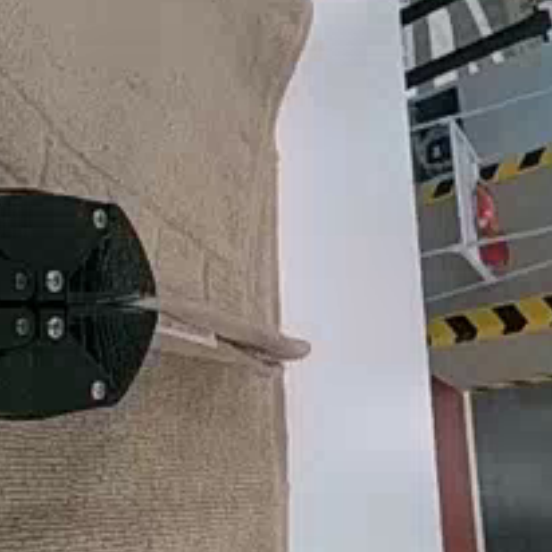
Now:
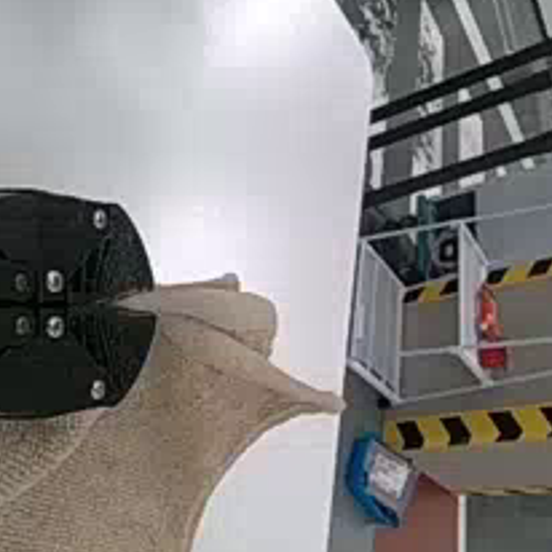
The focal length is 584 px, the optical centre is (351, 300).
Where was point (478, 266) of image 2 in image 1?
[470, 163]
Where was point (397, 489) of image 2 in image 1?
hidden
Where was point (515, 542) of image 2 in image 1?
[516, 430]
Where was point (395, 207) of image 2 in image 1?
hidden
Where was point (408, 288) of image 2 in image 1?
hidden
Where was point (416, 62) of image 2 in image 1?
out of view
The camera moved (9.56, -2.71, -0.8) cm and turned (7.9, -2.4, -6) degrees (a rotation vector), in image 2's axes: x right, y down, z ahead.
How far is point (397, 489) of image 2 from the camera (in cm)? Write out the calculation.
Match in image 1: hidden, so can't triangulate
Estimated depth: about 205.9 cm
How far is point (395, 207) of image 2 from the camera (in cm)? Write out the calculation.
Match in image 1: hidden, so can't triangulate
Estimated depth: about 278.3 cm
